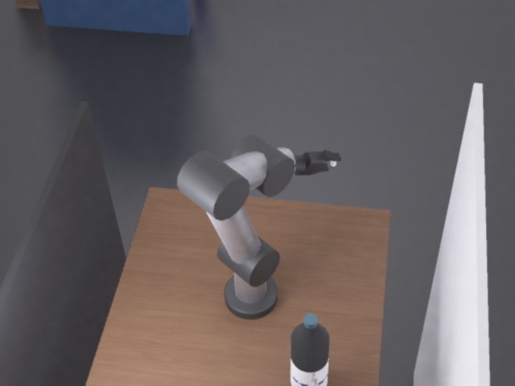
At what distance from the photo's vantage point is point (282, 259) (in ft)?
7.785

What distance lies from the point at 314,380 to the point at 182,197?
0.781 m

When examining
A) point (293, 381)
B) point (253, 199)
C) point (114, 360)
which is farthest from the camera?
point (253, 199)

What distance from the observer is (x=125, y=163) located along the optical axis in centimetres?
391.4

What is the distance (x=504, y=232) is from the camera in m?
3.578

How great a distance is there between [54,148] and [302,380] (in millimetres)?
2356

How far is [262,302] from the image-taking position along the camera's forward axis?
223.6 cm

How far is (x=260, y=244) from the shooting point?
2104 mm

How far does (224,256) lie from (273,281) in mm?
211

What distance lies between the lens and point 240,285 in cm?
219.1

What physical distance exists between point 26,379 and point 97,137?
2.071 meters

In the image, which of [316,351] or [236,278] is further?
[236,278]

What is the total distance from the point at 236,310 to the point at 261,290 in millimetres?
87

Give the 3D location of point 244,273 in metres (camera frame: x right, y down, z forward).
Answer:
(-0.033, 0.199, 2.099)

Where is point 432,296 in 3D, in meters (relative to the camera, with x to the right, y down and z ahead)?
(0.551, 0.326, 2.683)

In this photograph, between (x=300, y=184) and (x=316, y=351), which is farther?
(x=300, y=184)

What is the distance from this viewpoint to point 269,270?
7.041 ft

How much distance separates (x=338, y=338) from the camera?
2.197m

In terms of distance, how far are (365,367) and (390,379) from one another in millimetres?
1051

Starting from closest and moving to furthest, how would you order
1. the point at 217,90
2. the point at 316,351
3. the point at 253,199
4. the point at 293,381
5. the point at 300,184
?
the point at 316,351
the point at 293,381
the point at 253,199
the point at 300,184
the point at 217,90

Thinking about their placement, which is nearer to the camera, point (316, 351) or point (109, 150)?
point (316, 351)

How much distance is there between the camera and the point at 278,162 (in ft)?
6.576

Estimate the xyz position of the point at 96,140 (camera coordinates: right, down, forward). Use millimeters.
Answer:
(-465, -152, 2457)
